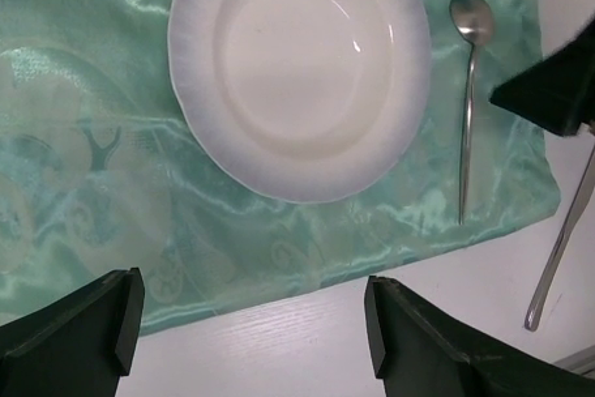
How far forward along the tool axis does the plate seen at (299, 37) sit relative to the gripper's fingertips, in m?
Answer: 0.272 m
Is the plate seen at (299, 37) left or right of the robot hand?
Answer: right
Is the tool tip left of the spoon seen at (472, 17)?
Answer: yep
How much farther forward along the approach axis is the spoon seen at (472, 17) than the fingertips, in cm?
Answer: 35.2 cm
